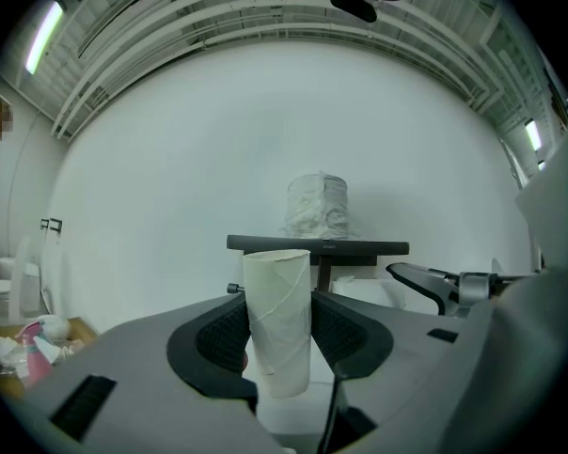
Q: From the camera, how far is the bare cardboard core @ [276, 320]?
A: Estimated at 0.076 metres.
Q: How much distance separates the camera from point [235, 169]?
A: Looks like 0.345 metres.
Q: Determine the distance from point [340, 198] to the bare cardboard core @ [276, 320].
A: 0.182 metres
Q: How far away from the viewer does point [233, 182] sit?
A: Looks like 0.338 metres.
Q: How far is point [233, 182] to point [244, 197]?
A: Around 0.052 metres, point to point.
Q: Looking at this photo, what's the depth of point [340, 198]?
A: Approximately 0.201 metres.
